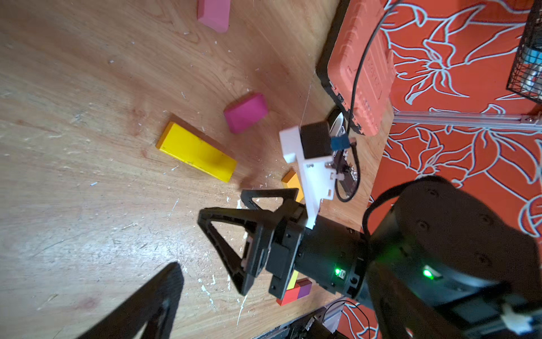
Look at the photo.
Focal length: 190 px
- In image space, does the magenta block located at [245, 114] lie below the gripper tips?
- No.
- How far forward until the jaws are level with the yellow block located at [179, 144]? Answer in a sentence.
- The gripper's remaining advance to be level with the yellow block located at [179, 144] is 12.3 cm.
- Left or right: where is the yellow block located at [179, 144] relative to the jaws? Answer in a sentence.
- Relative to my fingers, the yellow block located at [179, 144] is on my left.
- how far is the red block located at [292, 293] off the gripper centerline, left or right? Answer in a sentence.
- The left/right gap between the gripper fingers and the red block located at [292, 293] measures 4.1 cm right.
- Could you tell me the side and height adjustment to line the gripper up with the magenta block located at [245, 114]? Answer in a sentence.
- For the TCP to aim directly at the magenta block located at [245, 114], the required in-plane correction is 3.7 cm left and 3.0 cm up.
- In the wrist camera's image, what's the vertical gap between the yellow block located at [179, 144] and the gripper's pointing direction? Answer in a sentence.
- Looking through the wrist camera, the vertical separation between the gripper's forward line and the yellow block located at [179, 144] is 1.6 cm up.
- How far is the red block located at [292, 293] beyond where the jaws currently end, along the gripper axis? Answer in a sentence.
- Only counting the approach direction, the red block located at [292, 293] is forward of the fingertip plane by 19.2 cm.
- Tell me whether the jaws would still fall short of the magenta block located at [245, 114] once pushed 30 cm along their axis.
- No.
